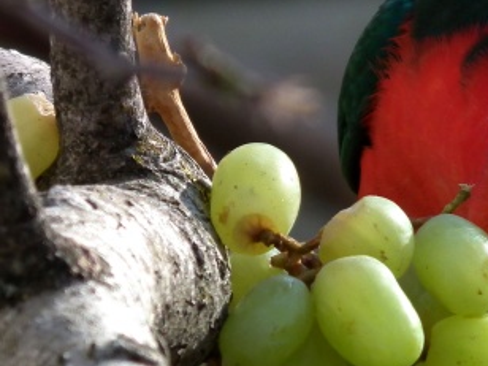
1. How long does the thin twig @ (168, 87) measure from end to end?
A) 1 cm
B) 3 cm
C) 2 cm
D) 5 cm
B)
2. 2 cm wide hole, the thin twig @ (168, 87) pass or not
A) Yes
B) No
A)
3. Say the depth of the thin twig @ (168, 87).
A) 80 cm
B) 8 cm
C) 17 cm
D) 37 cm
D)
